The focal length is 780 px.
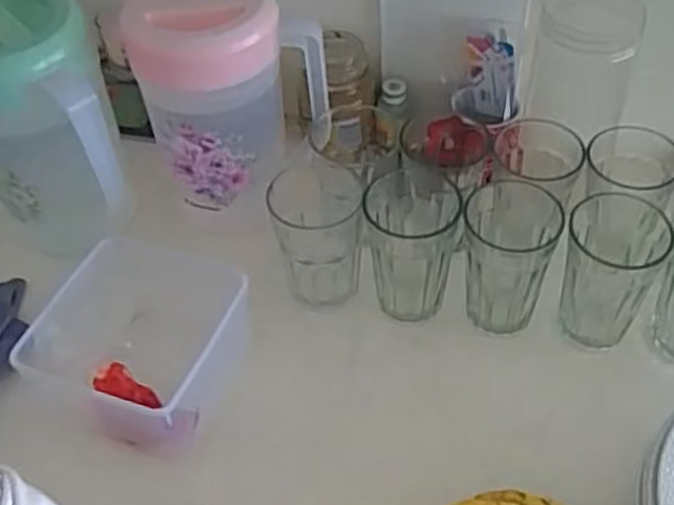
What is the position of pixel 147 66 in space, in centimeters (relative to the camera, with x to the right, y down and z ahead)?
(-15.0, -14.8, 62.8)

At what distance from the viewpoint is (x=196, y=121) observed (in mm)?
650

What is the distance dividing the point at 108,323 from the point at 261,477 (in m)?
0.167

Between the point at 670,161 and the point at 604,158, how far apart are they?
0.190 ft

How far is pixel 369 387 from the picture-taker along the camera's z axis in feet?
2.118

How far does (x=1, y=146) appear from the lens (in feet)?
2.145

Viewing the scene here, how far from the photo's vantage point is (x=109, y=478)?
2.009 ft

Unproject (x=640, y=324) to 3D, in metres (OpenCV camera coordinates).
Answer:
(0.258, 0.062, 0.654)

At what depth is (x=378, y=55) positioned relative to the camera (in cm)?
76.9

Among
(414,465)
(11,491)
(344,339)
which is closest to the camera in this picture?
(11,491)

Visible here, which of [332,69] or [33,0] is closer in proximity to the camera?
[33,0]

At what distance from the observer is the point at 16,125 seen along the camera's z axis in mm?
636

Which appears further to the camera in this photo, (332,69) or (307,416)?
(332,69)

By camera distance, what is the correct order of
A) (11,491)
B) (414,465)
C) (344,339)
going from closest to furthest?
(11,491)
(414,465)
(344,339)

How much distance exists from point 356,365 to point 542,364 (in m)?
0.157

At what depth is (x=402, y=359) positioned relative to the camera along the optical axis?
664mm

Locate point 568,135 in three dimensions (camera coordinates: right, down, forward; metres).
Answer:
(0.201, -0.101, 0.668)

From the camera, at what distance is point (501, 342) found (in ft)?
2.212

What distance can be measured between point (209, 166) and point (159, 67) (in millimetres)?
101

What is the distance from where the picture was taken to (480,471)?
1.962ft

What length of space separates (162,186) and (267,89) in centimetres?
23.3

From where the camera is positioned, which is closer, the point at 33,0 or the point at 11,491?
the point at 11,491

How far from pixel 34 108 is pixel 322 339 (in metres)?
0.297
